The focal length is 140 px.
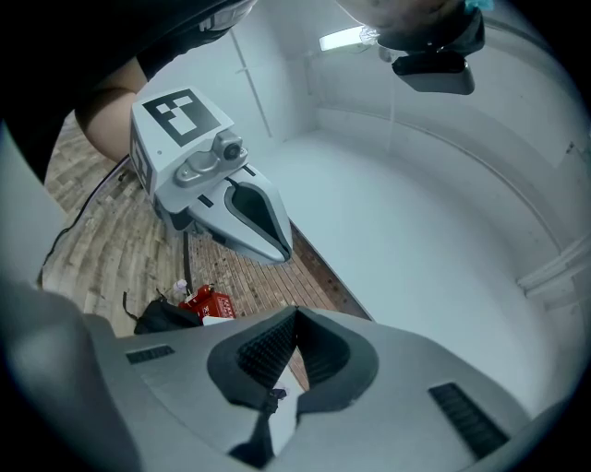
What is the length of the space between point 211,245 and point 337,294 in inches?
59.64

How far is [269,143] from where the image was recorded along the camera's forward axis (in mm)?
2228

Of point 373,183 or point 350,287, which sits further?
point 373,183

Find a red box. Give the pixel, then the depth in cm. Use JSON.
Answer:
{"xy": [208, 303], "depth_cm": 97.9}

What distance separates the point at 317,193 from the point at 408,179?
3.421ft

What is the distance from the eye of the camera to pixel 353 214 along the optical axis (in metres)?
1.158

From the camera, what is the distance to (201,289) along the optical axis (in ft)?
3.685

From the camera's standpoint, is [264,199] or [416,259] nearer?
[264,199]

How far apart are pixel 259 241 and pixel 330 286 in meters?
1.034

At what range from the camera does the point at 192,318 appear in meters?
0.813

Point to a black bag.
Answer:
(159, 318)

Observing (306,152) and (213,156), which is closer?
(213,156)

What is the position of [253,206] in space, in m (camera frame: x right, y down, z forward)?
(-0.046, -0.034, 0.147)

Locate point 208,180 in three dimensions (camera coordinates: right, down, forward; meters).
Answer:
(-0.076, -0.049, 0.105)

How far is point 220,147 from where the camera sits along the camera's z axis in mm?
98

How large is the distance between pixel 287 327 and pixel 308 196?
140.3 cm

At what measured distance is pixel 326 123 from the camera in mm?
2102

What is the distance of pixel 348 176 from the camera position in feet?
4.683

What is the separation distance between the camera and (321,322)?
0.080m
